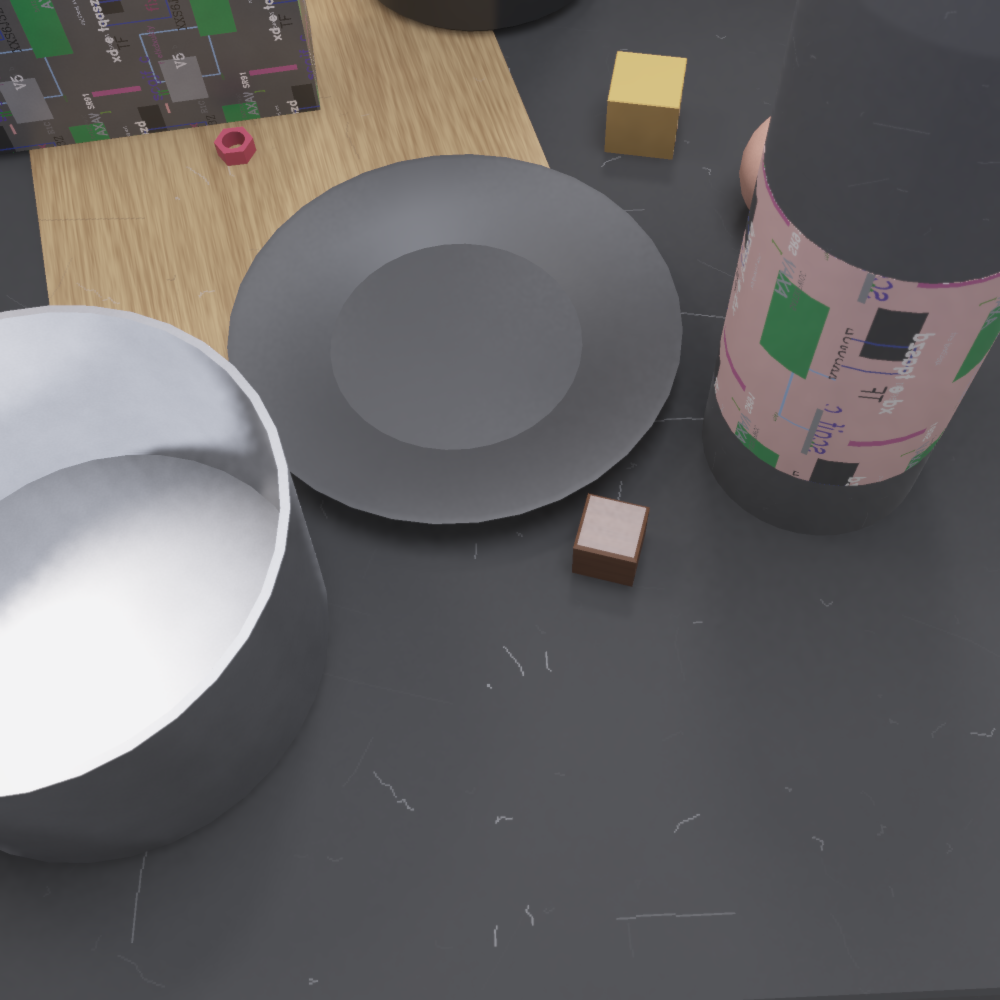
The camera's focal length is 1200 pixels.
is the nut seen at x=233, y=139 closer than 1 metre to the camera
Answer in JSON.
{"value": true}
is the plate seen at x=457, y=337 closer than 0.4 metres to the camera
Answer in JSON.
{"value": false}
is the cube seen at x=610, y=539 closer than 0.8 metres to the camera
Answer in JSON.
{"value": true}
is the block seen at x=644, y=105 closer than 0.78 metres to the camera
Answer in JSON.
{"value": true}
